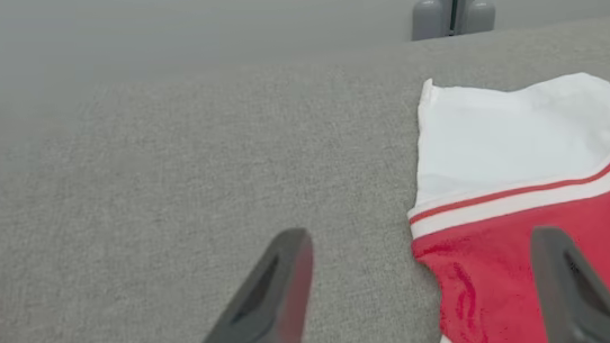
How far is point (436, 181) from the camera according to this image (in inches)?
10.95

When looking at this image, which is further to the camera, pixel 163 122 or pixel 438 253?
pixel 163 122

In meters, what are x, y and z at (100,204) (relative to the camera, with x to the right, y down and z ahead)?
(-0.100, 0.017, 0.305)

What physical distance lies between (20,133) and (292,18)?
39.3 centimetres

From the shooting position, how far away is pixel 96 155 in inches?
13.34

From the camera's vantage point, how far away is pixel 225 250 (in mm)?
269

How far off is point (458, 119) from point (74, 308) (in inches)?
8.42

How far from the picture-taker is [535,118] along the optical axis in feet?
1.001

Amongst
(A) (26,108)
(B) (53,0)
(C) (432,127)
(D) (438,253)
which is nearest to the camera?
(D) (438,253)

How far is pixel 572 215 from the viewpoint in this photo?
0.240 meters

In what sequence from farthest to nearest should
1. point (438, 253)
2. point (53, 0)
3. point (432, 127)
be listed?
point (53, 0) → point (432, 127) → point (438, 253)

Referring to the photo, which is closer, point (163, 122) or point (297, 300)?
point (297, 300)

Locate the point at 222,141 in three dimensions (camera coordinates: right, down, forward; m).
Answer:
(-0.045, -0.017, 0.334)

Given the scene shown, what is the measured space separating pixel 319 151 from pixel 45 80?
0.507 m

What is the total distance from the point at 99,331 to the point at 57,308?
2.5 centimetres

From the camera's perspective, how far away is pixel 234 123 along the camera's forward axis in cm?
34.8

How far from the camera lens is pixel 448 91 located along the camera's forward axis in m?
0.335

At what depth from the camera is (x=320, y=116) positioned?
0.343 metres

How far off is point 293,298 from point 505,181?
0.674ft

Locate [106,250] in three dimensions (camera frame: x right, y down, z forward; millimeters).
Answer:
(-90, 37, 280)

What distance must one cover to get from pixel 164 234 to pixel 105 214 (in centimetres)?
3.7

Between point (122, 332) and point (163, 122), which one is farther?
point (163, 122)

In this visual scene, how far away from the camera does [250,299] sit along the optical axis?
0.290ft
